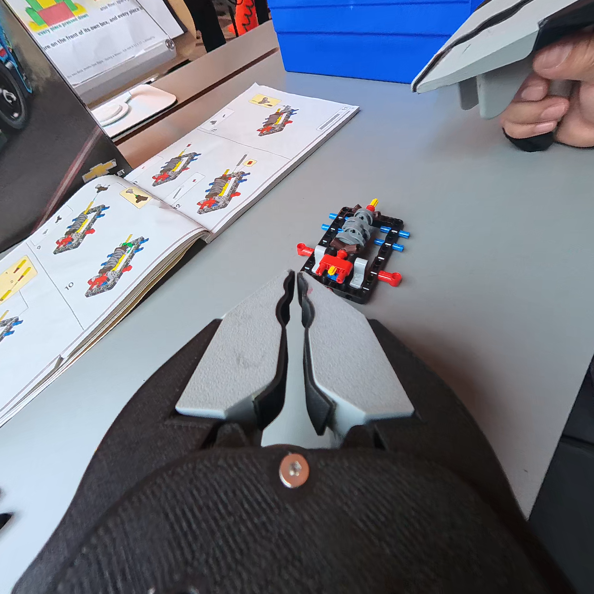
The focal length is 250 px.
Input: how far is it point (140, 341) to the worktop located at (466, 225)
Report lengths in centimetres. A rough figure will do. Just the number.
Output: 28
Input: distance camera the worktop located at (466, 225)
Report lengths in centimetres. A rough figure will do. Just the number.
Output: 21
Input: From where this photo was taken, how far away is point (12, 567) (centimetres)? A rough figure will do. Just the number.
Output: 14
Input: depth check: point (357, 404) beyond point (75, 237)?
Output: No.
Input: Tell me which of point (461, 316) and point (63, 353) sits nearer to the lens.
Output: point (461, 316)
